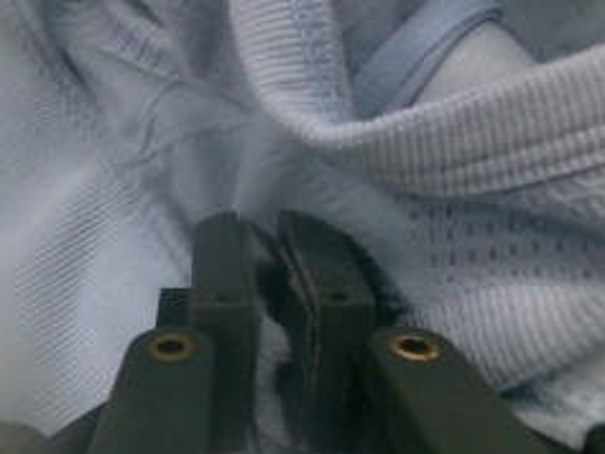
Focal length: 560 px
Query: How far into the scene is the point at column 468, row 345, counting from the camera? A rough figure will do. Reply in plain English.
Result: Roughly 9 centimeters from the viewpoint.
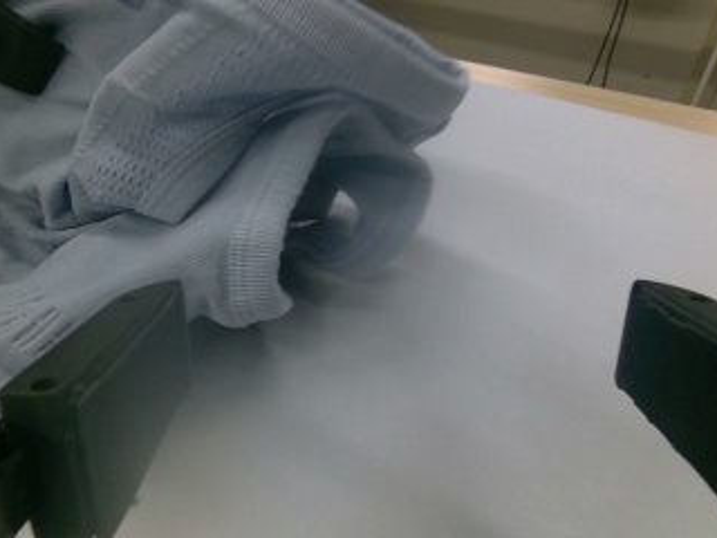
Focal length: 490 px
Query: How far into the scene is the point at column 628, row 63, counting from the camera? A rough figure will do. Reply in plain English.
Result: Roughly 124 centimeters from the viewpoint.
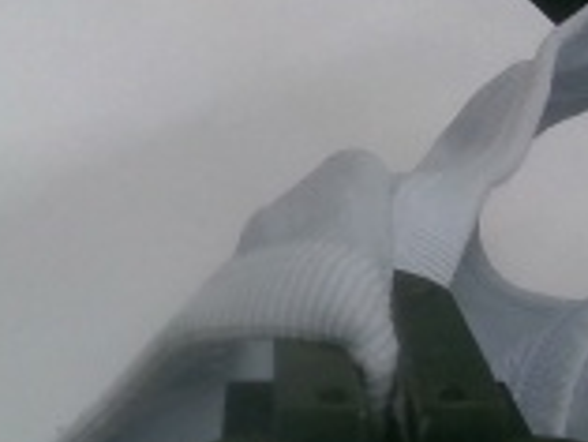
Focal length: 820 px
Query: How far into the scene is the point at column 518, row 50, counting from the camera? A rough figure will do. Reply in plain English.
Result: Roughly 51 centimeters from the viewpoint.
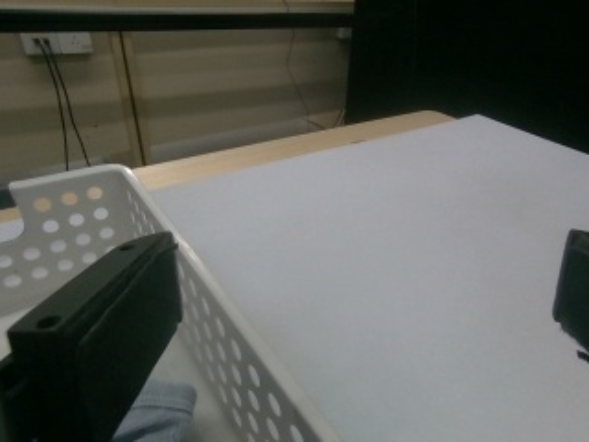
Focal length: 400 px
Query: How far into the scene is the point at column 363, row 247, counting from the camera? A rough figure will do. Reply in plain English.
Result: Roughly 35 centimeters from the viewpoint.
